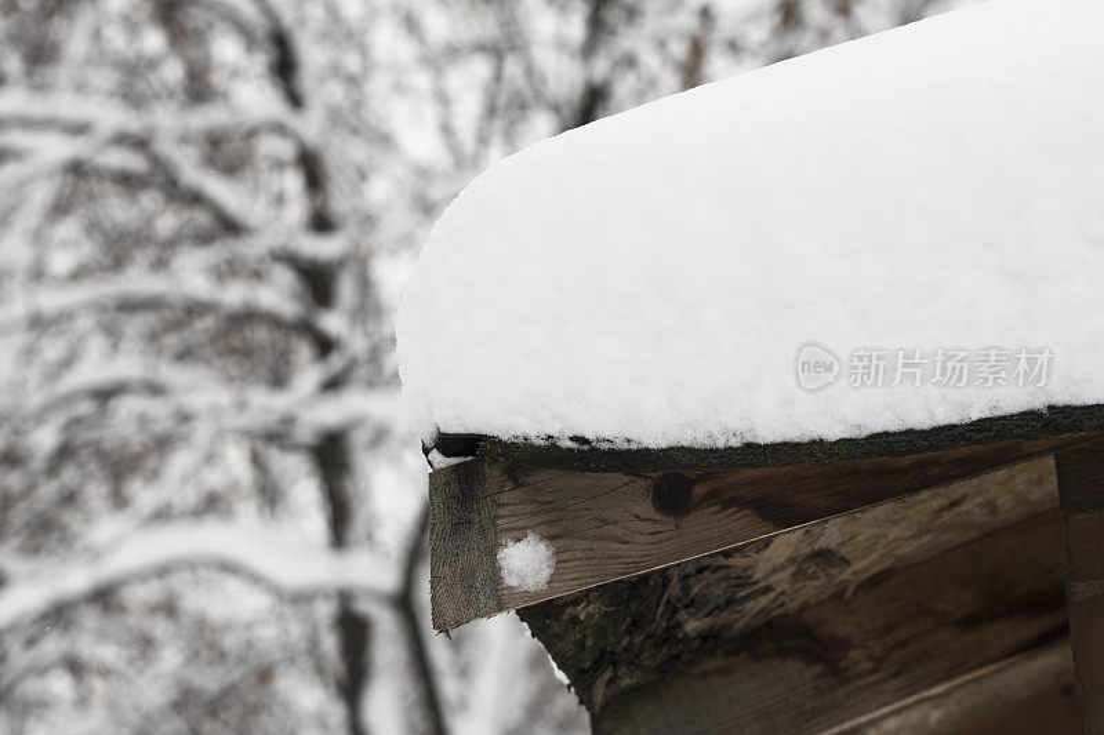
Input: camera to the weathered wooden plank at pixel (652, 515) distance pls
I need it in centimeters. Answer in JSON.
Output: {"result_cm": 81.4}
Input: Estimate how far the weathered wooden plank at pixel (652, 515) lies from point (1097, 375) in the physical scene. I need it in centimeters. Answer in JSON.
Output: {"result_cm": 33.3}
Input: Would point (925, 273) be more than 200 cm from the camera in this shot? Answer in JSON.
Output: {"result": false}
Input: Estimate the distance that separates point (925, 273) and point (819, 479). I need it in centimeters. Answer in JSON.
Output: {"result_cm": 21.1}
